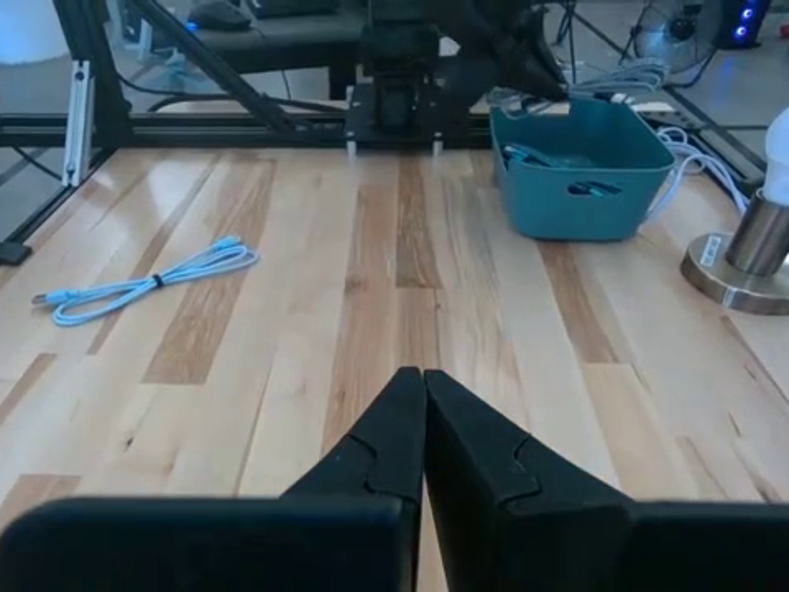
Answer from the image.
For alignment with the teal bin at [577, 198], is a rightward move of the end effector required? yes
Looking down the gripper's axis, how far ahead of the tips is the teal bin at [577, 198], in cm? 37.3
